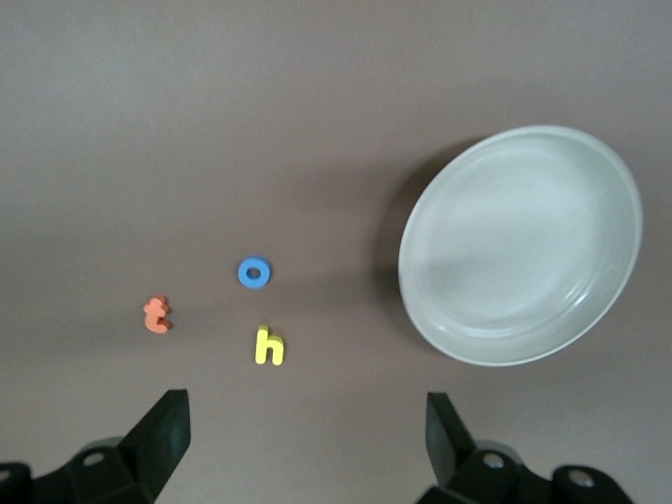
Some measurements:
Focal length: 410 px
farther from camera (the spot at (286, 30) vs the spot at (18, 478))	The spot at (286, 30).
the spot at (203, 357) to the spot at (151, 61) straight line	23.5 cm.
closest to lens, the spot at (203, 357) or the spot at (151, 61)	The spot at (151, 61).
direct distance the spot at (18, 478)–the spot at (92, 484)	2.0 cm.
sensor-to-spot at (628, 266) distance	33.2 cm.
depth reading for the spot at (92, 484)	9.6 cm.
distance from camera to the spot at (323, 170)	30.8 cm.
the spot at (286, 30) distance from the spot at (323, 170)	9.8 cm.
